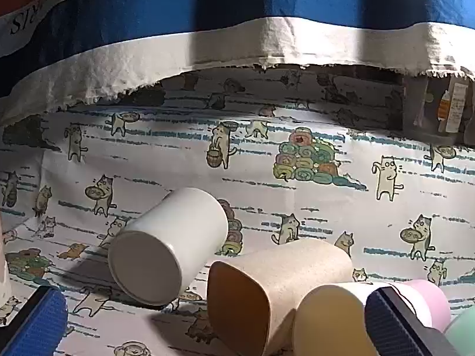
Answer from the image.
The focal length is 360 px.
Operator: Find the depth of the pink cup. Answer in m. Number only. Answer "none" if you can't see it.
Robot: 0.213
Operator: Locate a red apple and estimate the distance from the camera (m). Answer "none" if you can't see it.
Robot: none
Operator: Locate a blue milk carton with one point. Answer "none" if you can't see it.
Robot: none
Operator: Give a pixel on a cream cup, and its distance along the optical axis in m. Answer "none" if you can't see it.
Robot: <337, 343>, 0.195 m
